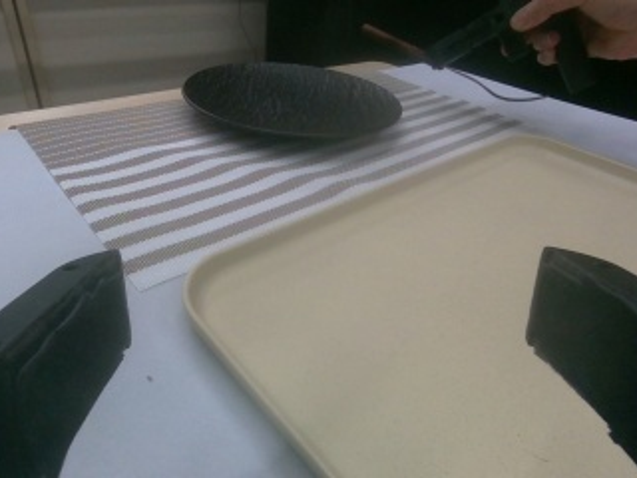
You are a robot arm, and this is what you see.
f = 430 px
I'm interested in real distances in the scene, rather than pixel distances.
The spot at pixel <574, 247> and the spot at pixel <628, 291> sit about 0.240 metres from each other.
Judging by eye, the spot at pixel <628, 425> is 0.075 metres from the camera.
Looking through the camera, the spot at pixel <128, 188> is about 0.285 metres away.
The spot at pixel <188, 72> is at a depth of 1.579 metres.
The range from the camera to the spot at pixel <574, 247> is 0.289 metres.
